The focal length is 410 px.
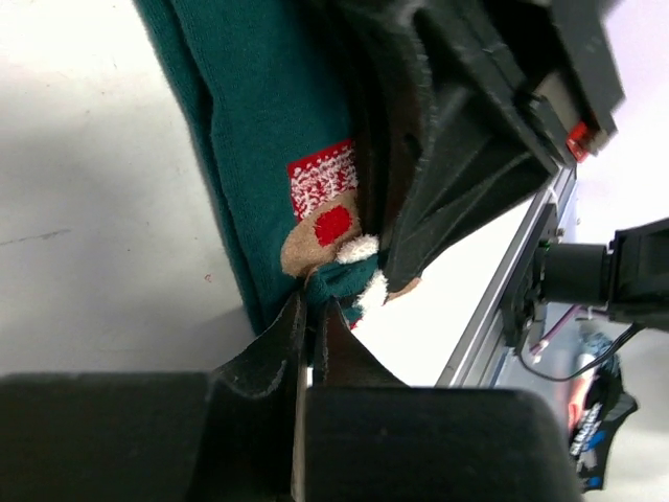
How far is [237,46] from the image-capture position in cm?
11.7

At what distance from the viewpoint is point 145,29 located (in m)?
0.106

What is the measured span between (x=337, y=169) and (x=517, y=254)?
30.1 cm

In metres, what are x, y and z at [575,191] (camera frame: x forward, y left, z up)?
(0.626, -0.374, 0.095)

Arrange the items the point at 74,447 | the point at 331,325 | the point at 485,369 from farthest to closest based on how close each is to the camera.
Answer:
the point at 485,369, the point at 331,325, the point at 74,447

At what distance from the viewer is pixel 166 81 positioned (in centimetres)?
11.1

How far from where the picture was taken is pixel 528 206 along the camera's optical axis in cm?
42.8

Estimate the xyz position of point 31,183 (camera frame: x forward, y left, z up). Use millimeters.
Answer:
(88, 66, 15)

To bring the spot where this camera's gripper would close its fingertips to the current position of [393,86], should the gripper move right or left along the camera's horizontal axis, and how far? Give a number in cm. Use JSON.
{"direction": "right", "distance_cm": 2.2}

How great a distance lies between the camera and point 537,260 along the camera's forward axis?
0.402 meters

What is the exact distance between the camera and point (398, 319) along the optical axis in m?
0.221

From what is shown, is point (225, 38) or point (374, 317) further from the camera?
point (374, 317)

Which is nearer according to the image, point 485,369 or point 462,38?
point 462,38

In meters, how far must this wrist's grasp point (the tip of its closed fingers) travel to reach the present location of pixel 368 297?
0.025

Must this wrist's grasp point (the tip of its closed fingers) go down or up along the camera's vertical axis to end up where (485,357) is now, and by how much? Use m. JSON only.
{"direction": "down", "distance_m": 0.068}

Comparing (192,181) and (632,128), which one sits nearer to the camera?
(192,181)

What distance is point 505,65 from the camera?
0.100 metres

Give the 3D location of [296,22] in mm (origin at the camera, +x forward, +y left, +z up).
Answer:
(129, 12, 74)

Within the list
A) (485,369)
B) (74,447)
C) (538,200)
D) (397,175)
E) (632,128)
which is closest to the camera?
(74,447)

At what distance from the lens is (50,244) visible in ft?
0.302

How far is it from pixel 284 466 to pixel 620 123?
678 millimetres

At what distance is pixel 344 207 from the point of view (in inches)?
6.31

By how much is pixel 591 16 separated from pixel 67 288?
137 millimetres

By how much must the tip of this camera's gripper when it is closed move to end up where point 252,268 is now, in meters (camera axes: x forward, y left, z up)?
(-0.016, 0.020, 0.013)

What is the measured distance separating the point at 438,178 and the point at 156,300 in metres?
0.095

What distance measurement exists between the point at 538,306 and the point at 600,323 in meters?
0.421

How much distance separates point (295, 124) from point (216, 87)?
0.101ft
